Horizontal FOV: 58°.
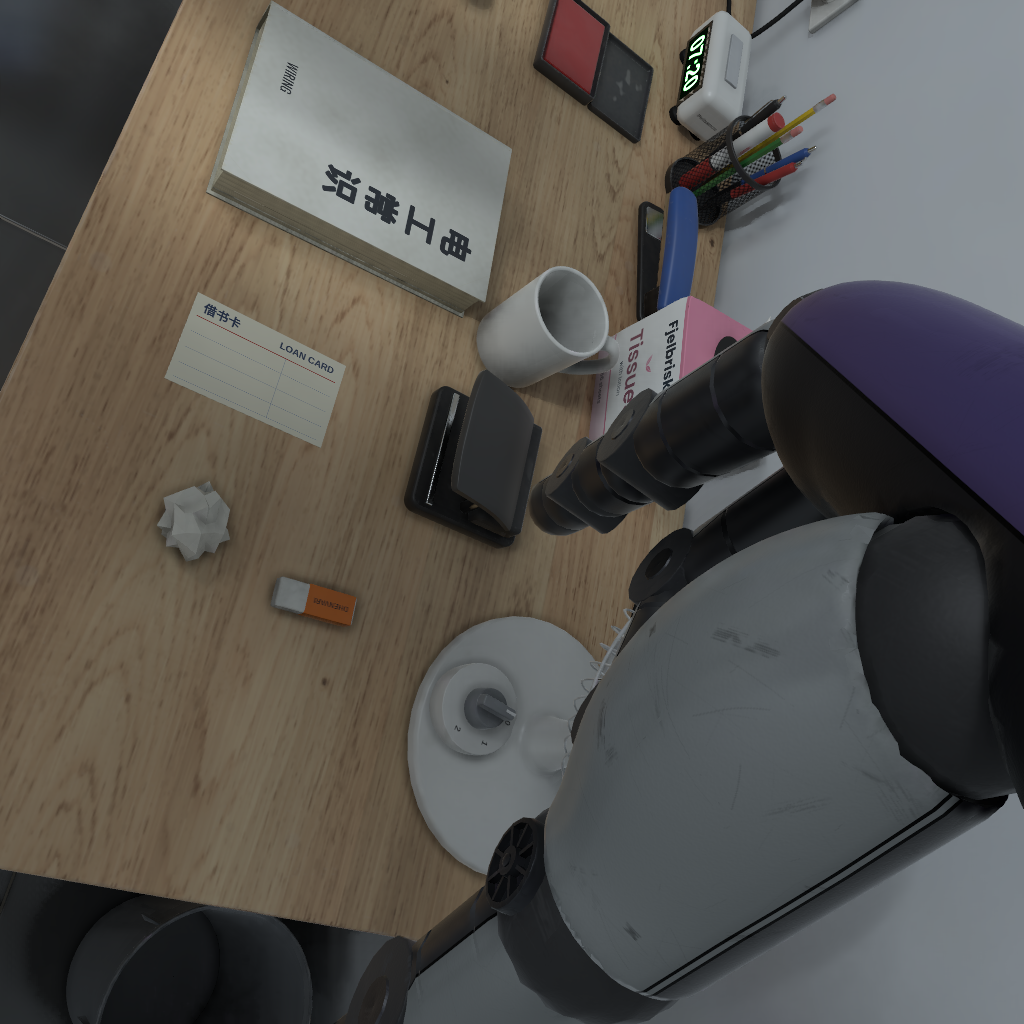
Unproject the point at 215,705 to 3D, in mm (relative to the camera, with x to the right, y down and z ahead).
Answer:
(-204, 133, 639)

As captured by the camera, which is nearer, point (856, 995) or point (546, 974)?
point (546, 974)

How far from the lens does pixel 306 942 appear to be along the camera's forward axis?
1262 millimetres

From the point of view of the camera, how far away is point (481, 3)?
925 mm

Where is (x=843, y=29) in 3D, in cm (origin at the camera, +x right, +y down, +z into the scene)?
(37.3, -54.2, 104.2)

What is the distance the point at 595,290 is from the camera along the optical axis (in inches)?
31.45

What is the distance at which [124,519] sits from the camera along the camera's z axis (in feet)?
2.064

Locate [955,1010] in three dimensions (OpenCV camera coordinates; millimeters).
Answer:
(270, 303, 564)

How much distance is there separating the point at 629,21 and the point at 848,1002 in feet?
3.252

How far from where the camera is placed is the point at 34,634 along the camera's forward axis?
0.584 metres

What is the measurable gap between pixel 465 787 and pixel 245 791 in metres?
0.165

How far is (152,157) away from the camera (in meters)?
0.693

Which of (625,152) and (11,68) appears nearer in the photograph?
(625,152)

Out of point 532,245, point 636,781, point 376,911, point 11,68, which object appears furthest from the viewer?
point 11,68

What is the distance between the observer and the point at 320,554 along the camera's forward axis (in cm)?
70.6

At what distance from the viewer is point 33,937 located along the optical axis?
116.9cm

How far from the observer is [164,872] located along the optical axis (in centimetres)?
59.9

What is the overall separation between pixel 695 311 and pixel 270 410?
1.247 feet

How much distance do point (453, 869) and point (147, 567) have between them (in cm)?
32.5

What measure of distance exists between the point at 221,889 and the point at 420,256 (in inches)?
19.76

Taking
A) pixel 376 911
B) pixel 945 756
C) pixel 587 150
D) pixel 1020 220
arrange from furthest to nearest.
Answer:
pixel 587 150 > pixel 1020 220 > pixel 376 911 > pixel 945 756

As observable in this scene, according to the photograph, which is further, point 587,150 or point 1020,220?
point 587,150

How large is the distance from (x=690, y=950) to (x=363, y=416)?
64.3 cm
